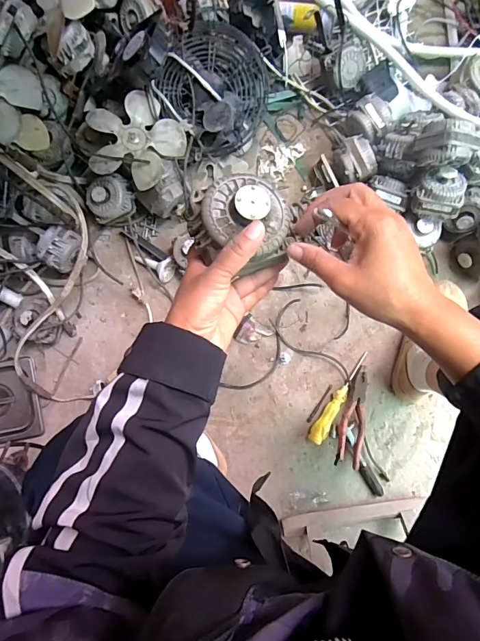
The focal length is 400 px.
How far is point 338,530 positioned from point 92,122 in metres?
0.888

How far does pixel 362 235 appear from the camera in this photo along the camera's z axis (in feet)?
1.055

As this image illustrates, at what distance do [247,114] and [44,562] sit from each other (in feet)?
2.620

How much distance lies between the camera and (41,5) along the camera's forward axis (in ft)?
2.353

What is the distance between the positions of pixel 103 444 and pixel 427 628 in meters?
0.239

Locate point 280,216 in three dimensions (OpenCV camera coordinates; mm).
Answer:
(36, -93, 357)

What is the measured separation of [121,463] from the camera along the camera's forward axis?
0.984ft

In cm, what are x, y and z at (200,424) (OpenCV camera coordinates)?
(-3.4, 8.9, 34.2)

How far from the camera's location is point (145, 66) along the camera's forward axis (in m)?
0.699

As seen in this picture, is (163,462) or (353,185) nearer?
(163,462)

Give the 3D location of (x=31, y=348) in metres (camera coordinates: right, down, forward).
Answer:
(-0.412, 0.056, 0.790)

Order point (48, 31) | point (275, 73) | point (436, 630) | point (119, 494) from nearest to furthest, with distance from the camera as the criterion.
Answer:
point (436, 630) → point (119, 494) → point (48, 31) → point (275, 73)

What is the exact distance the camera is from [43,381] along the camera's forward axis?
801 mm

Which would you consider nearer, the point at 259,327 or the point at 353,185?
the point at 353,185

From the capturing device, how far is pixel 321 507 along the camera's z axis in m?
0.756

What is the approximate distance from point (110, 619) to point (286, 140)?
848mm

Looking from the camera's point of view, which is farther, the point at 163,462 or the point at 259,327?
the point at 259,327

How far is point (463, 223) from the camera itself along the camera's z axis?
0.760m

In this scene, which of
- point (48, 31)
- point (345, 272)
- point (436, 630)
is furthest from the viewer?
point (48, 31)

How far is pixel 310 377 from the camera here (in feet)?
2.634

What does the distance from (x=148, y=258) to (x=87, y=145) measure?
0.835 ft

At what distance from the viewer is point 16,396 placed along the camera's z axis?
2.553ft

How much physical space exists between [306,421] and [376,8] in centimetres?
89.6
